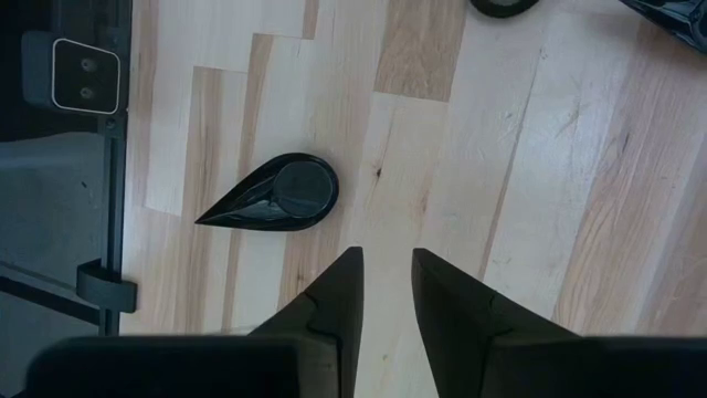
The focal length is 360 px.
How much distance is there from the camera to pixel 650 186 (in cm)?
19.1

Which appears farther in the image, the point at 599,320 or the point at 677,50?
the point at 599,320

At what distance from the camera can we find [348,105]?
0.227 m

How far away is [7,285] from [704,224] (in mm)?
1861

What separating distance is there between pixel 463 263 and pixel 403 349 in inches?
2.89

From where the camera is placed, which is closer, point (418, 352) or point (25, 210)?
point (418, 352)

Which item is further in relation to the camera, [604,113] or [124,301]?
[124,301]

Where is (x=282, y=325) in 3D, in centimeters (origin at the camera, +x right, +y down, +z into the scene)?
(-1.2, 2.1, 6.0)

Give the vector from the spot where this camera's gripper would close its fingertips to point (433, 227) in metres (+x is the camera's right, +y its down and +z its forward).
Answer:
(0.039, -0.003, 0.115)

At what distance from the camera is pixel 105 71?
0.245 m

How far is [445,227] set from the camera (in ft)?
0.731

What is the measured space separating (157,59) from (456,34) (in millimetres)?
210

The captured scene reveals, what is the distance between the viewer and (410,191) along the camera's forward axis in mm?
225

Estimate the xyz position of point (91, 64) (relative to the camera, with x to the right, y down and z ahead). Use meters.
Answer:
(-0.176, -0.091, 0.235)

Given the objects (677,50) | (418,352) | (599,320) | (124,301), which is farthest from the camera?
(124,301)

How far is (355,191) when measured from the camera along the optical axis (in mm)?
234

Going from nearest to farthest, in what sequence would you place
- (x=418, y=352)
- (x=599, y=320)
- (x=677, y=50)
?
(x=677, y=50) → (x=599, y=320) → (x=418, y=352)

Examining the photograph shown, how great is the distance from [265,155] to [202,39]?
9.2 centimetres

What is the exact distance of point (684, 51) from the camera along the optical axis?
0.588 feet

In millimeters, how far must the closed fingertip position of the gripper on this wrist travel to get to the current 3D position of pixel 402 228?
122

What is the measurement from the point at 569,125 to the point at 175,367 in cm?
22.1

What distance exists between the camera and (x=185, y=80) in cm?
25.5

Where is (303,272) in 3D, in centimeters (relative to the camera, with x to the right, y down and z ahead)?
(-3.6, 5.0, 25.3)

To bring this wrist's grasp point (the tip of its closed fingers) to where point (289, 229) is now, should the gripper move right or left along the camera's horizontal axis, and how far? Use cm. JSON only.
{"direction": "left", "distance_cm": 5.3}

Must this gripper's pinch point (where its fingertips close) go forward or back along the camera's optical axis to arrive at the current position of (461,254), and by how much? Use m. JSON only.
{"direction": "forward", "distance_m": 0.113}

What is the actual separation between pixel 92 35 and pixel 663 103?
350 mm

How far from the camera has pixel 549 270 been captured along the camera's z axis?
0.211 m
